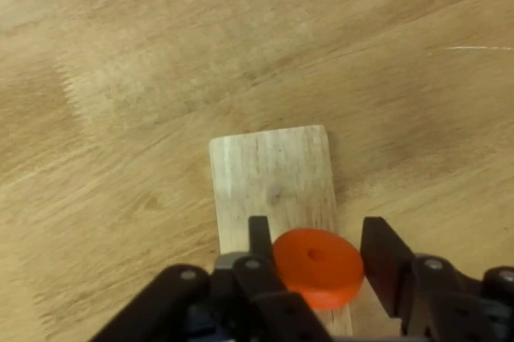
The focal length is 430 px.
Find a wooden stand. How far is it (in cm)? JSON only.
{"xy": [271, 175], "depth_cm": 19.5}
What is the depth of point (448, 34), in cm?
20.6
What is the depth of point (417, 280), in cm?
11.7
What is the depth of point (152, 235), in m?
0.205
